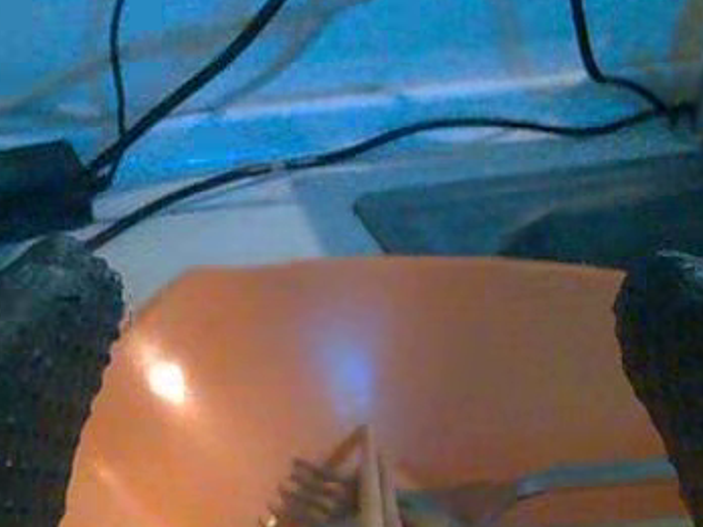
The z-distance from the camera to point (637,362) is 9.9 centimetres.
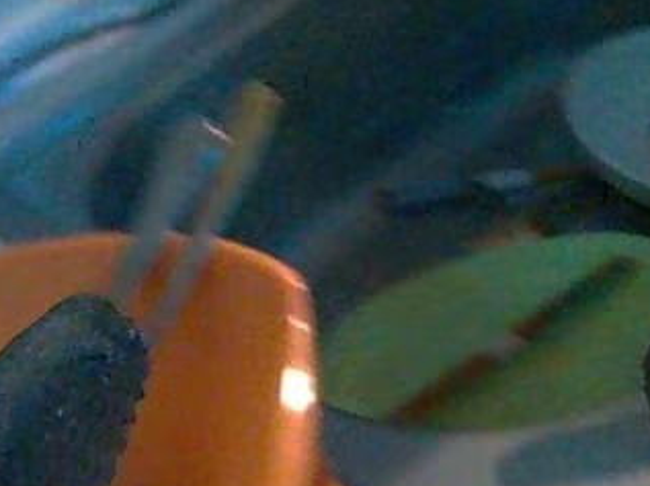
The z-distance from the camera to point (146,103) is 46.9 centimetres.
